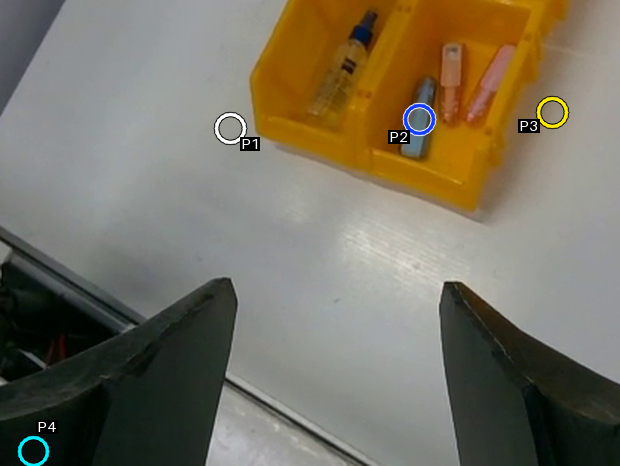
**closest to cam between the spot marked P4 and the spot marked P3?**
The spot marked P4.

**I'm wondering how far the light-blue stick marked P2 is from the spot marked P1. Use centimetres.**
21.8 centimeters.

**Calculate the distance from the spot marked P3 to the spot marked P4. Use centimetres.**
53.4 centimeters.

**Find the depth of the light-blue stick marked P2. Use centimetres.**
54.7 centimeters.

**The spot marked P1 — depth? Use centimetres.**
65.2 centimeters.

